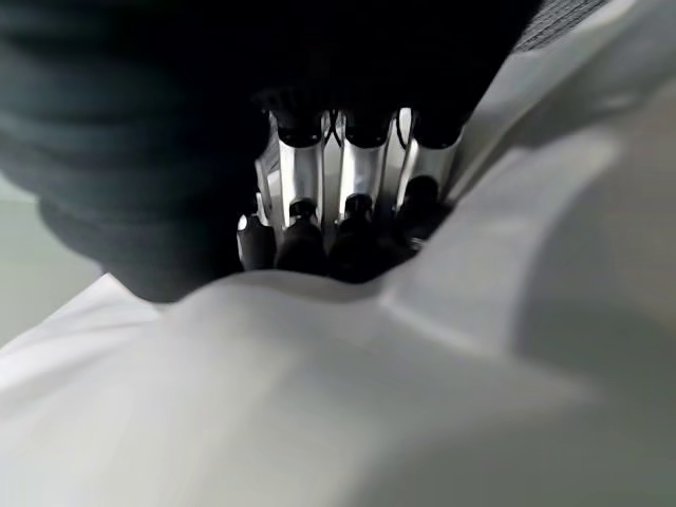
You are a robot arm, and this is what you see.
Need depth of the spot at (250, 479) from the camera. Approximately 5.6 centimetres
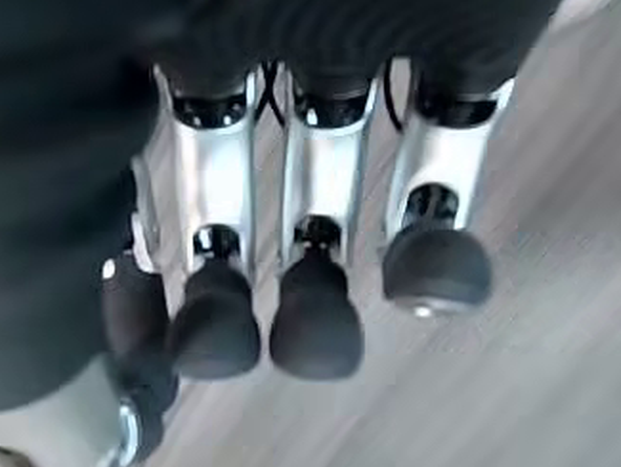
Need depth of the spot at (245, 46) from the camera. Approximately 9.2 centimetres
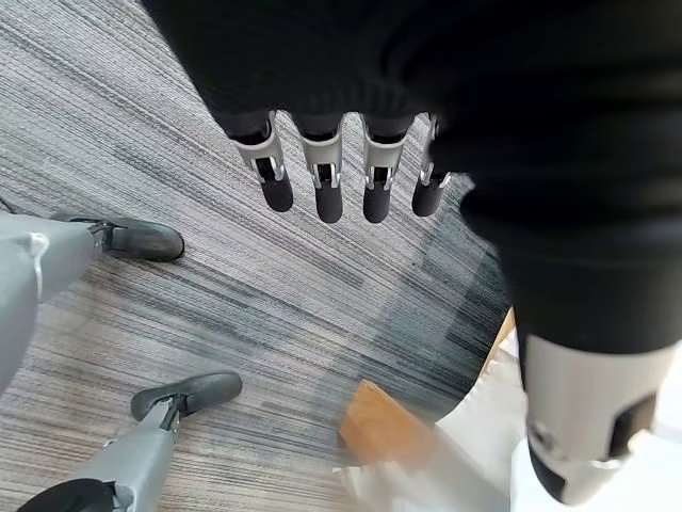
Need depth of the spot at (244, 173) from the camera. Approximately 61.8 centimetres
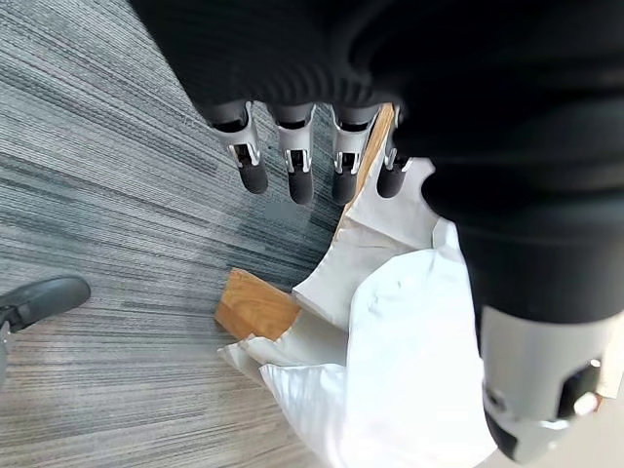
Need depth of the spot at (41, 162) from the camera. Approximately 47.3 centimetres
